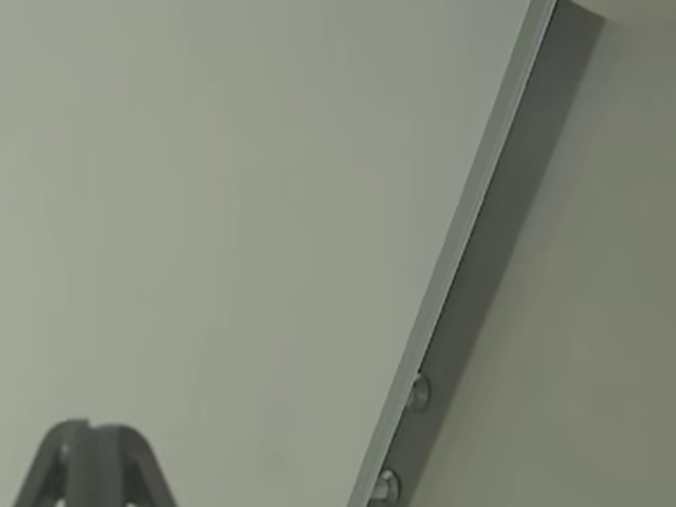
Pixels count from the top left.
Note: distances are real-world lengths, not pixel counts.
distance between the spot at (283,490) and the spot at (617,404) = 11 in
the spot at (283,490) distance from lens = 31 in
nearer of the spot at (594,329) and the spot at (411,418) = The spot at (594,329)
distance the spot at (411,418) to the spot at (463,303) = 5 in
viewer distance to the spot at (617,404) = 27 in
